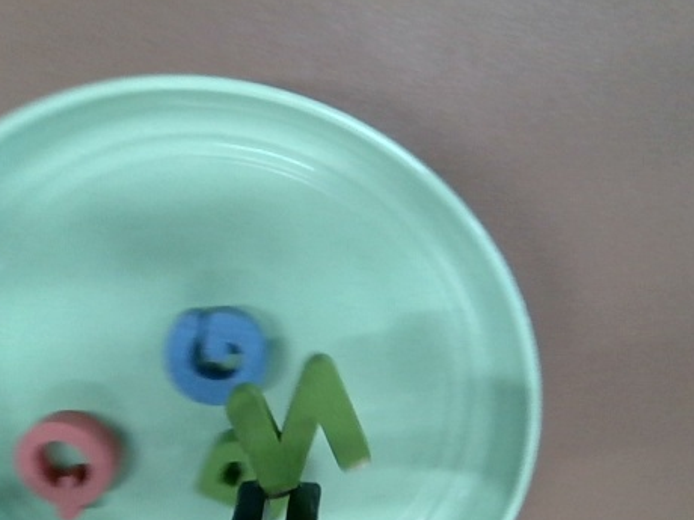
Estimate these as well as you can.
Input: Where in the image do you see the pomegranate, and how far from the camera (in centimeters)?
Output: I can't see the pomegranate here.
Input: Can you see a pink-red letter? Return a boolean.
Output: True
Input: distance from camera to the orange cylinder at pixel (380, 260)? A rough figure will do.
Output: I can't tell, because I don't see any orange cylinder.
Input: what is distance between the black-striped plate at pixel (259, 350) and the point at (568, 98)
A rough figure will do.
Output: I can't see the black-striped plate here.
Input: What's the depth of the pale green plate at pixel (193, 88) in this frame? A rough figure will do.
Output: 14 centimeters
Input: Find the distance between the green zigzag letter at pixel (299, 428) and the camera. A rough figure will do.
Output: 16 centimeters
